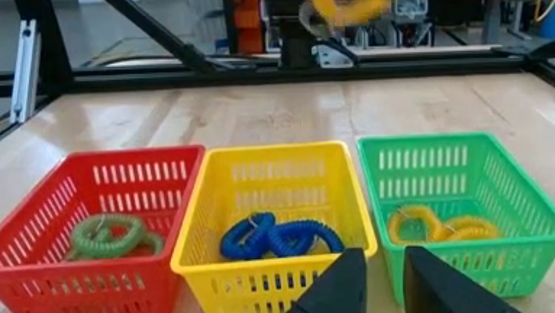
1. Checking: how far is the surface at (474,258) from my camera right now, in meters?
Somewhere near 0.247 m.
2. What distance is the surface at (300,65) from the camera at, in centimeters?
71.1 cm, roughly.
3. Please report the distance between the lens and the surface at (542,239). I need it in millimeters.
Looks like 236 mm.
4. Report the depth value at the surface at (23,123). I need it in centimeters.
63.2 cm or so.
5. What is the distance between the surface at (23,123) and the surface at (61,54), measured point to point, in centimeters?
Straight line: 13.4 cm.
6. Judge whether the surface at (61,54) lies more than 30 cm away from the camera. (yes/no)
Yes.
